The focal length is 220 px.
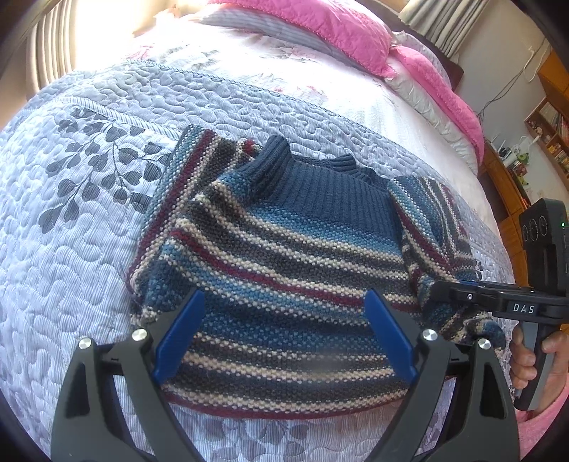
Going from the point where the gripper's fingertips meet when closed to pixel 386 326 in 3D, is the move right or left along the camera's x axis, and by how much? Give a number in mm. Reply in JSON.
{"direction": "right", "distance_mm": 47}

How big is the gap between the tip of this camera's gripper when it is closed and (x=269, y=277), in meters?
0.037

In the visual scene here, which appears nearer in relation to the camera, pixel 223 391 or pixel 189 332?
pixel 189 332

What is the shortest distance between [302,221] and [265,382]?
139 mm

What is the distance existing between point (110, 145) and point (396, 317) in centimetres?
28.6

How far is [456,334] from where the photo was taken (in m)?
0.139

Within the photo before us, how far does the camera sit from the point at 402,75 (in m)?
0.552

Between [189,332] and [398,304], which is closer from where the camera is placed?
[189,332]

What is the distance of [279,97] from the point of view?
0.308m

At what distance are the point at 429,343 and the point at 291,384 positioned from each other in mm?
107

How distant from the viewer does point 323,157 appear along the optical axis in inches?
11.46

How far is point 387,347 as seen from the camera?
83 millimetres

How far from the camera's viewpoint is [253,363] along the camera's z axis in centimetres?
13.3

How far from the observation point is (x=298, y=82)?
13.32 inches

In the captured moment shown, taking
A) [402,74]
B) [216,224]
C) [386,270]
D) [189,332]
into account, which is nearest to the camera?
[189,332]

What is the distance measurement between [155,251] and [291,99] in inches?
12.26

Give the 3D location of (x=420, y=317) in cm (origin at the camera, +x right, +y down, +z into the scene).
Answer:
(13.6, 8.5, 17.9)

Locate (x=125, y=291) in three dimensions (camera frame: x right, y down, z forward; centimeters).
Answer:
(-13.0, 4.7, 13.8)

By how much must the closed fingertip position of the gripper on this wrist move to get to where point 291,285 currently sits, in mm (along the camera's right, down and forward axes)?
(5, 6, 38)

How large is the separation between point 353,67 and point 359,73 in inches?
1.67

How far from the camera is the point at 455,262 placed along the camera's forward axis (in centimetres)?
19.3

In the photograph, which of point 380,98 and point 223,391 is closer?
point 223,391

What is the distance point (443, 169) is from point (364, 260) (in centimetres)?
52.6

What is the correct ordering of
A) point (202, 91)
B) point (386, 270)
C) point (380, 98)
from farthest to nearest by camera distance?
point (380, 98)
point (202, 91)
point (386, 270)

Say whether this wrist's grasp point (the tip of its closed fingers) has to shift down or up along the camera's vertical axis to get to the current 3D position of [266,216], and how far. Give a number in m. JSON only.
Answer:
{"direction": "up", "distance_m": 0.050}

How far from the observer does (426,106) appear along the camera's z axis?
0.607 metres

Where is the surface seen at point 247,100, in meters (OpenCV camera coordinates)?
(-0.058, -0.204, 0.288)
